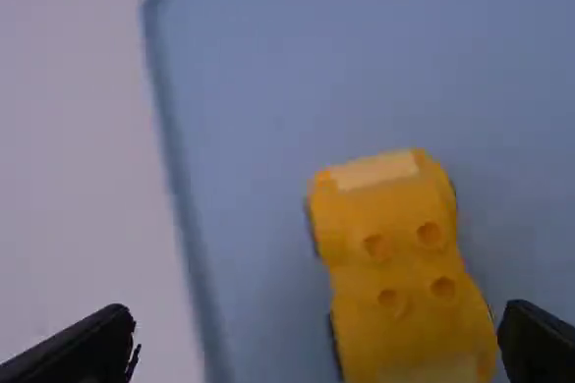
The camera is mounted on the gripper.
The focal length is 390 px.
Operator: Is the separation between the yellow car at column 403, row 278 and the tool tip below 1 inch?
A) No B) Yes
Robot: A) No
